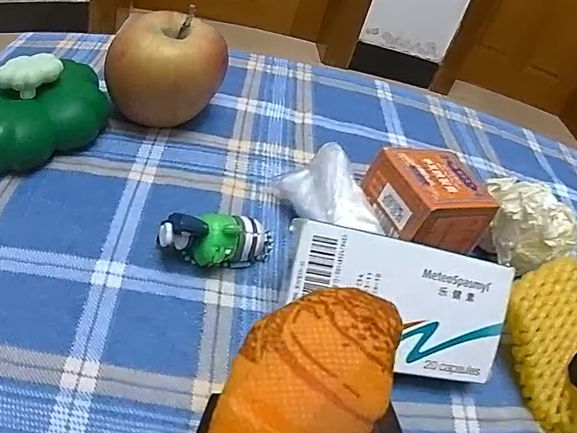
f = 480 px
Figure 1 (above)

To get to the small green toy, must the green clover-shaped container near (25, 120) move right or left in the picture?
right
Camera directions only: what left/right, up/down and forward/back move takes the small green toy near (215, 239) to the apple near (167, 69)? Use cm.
left 3 centimetres, up 9 centimetres, forward 3 centimetres
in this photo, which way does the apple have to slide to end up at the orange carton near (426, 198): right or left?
right
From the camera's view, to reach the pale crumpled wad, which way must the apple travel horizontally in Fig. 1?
right
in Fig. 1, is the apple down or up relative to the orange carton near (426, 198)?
up
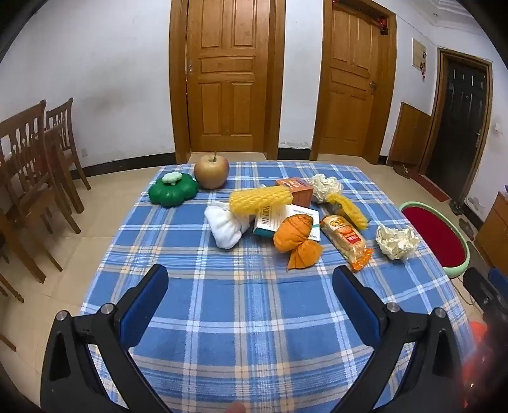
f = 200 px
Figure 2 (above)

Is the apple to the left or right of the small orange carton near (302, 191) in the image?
left
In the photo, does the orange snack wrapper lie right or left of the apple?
right
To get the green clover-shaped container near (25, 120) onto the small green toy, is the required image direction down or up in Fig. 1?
down
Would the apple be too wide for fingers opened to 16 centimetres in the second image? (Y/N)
N
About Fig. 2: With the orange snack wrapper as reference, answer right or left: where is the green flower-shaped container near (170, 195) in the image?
left
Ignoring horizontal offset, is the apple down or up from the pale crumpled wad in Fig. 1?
up
